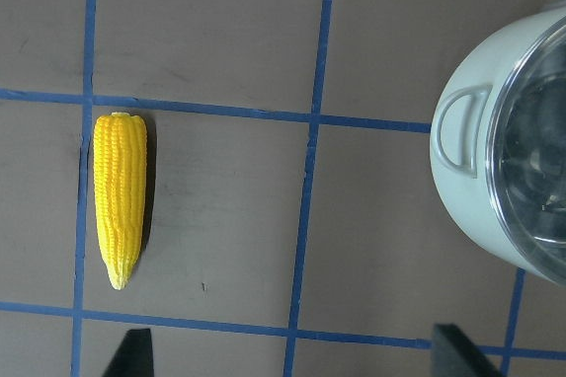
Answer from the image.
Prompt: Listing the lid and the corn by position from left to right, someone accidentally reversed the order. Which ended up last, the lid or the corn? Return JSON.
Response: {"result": "the corn"}

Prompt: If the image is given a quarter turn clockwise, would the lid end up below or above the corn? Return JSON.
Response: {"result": "below"}

